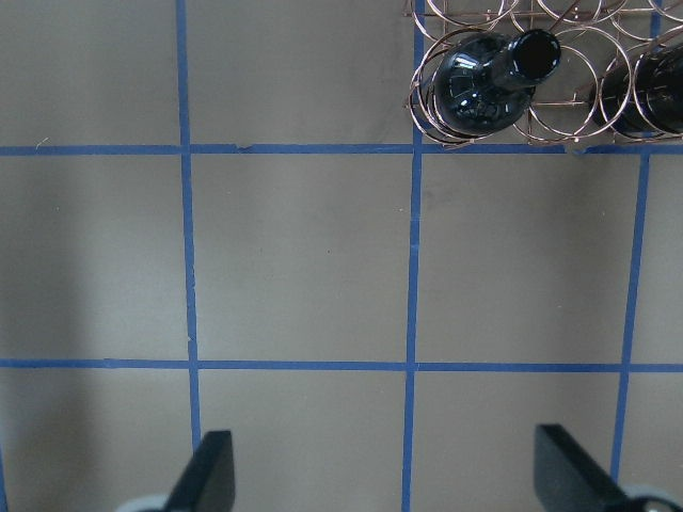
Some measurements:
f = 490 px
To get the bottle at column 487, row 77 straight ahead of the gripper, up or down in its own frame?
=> up
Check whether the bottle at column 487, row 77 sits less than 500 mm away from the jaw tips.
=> yes
